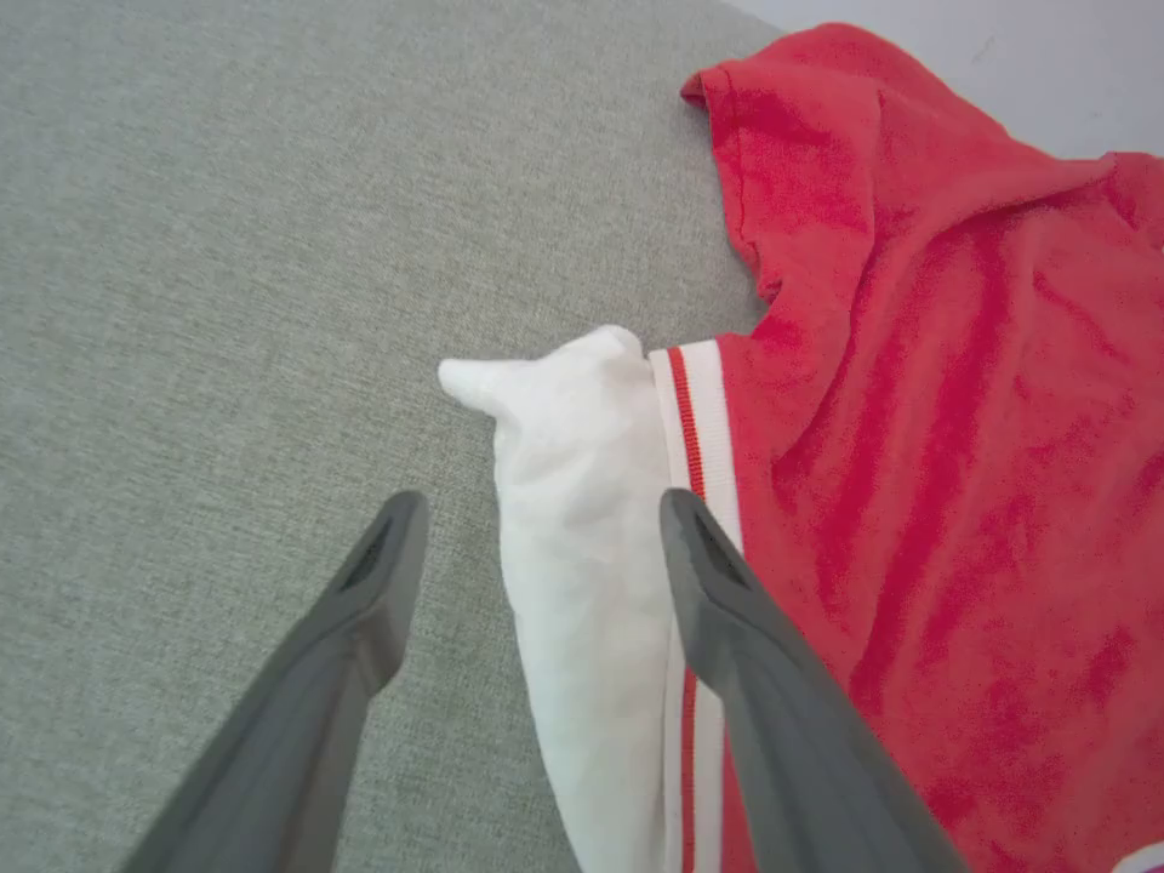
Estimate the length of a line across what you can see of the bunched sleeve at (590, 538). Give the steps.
True size: about 10.5 cm
Edges: (540, 357), (663, 802)
Size in the image = sqrt((663 - 540)^2 + (802 - 357)^2) = 462 px
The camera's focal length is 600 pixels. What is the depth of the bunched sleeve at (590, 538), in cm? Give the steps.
Depth = focal length * true size / size in the image = 600 * 10.5 / 462 = 13.6 cm
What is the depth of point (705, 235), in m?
0.208
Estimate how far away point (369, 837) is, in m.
0.130
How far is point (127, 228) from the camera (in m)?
0.161
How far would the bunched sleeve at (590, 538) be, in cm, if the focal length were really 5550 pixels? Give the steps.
Depth = focal length * true size / size in the image = 5550 * 10.5 / 462 = 126.1 cm
